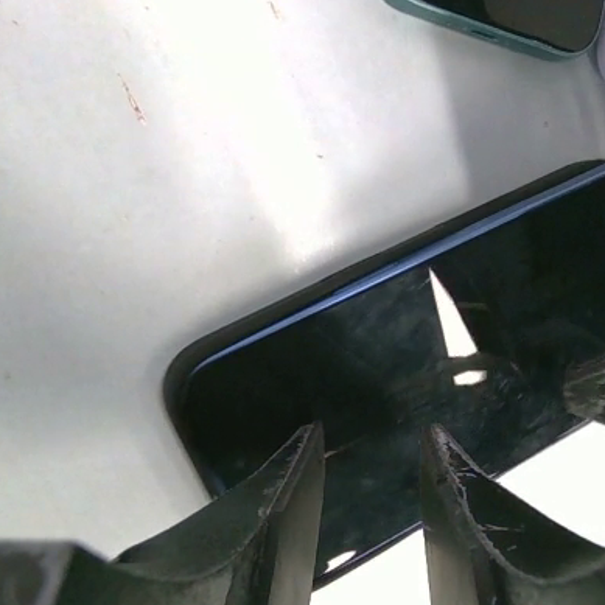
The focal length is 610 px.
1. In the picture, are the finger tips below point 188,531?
No.
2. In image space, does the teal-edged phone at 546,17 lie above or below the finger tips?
Above.
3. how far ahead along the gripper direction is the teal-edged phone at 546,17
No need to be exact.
About 10cm.
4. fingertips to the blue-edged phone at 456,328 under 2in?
yes
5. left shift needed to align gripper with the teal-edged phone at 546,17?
no
